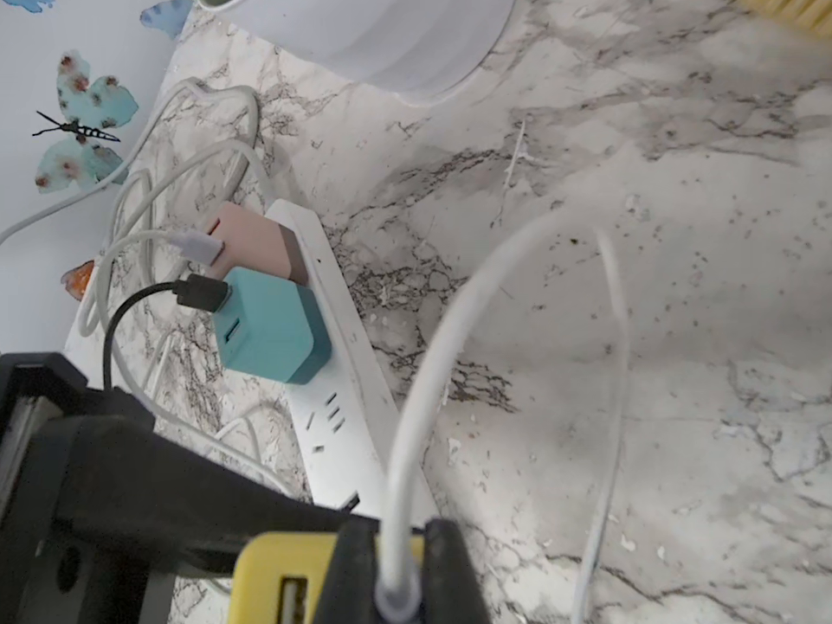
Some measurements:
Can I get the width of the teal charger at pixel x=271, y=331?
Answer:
roughly 2.0 inches
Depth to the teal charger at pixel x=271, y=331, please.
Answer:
roughly 9.8 inches
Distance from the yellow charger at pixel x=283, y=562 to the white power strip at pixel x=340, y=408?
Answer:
roughly 6.4 inches
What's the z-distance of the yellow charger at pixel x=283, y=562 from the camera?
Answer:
roughly 3.6 inches
